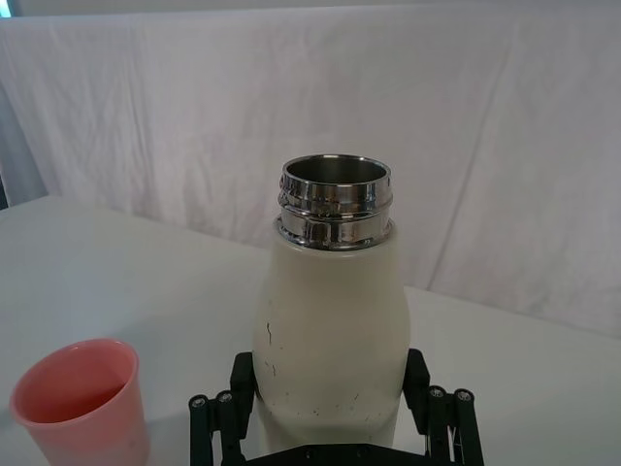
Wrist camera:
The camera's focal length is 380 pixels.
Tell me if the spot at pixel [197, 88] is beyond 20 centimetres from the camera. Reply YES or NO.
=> YES
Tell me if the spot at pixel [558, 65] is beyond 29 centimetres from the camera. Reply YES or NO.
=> YES
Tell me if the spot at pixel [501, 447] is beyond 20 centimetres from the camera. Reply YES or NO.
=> YES
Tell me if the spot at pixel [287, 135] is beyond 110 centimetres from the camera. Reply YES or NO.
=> NO
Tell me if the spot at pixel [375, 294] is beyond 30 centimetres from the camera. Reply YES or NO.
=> NO
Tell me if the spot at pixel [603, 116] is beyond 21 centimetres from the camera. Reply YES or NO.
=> YES
